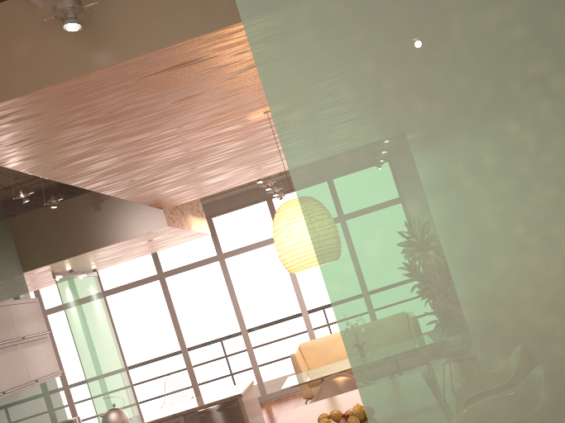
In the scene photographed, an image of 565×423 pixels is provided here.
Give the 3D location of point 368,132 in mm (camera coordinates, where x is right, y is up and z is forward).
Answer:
(226, 206, 1918)

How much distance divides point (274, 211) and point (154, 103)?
26.1ft

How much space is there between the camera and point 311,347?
33.8ft

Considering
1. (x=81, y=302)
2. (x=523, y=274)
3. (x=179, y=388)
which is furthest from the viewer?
(x=179, y=388)

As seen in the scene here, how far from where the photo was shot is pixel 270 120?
495cm

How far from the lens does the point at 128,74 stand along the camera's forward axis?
3.27m

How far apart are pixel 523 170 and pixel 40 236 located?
21.1 feet

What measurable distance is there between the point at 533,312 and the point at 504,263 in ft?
0.48

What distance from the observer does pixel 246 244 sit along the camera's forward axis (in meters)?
11.7

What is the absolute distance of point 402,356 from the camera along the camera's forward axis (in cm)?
187

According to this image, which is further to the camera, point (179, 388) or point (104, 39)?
point (179, 388)

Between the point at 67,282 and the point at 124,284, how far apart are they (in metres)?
3.31

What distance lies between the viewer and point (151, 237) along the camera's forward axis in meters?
7.86

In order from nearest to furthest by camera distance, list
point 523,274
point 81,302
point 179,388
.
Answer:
point 523,274 → point 81,302 → point 179,388

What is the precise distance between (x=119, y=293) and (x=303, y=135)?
411 inches

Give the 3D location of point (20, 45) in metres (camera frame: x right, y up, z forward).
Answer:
(-1.09, 0.69, 3.15)

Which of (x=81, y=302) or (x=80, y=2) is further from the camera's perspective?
(x=81, y=302)

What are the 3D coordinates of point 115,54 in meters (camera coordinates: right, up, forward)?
(-0.69, 0.64, 3.10)

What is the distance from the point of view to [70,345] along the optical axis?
1192 cm

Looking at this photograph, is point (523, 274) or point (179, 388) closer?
point (523, 274)

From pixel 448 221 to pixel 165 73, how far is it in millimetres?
1908

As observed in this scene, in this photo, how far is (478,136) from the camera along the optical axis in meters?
1.89

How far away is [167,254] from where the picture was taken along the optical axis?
1187cm
